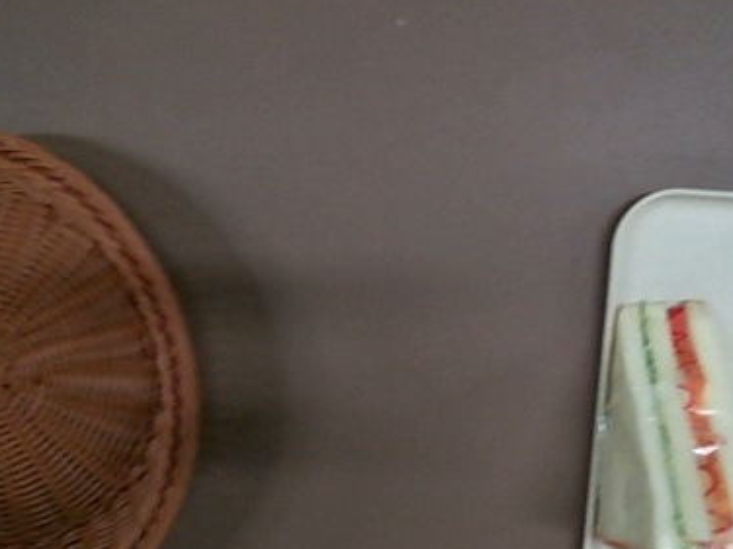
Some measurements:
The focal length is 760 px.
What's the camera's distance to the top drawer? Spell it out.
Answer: no top drawer in view
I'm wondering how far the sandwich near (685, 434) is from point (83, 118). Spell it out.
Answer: thirty-seven centimetres
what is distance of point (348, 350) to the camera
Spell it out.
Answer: forty-five centimetres
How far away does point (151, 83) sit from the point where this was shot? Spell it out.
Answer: forty-four centimetres
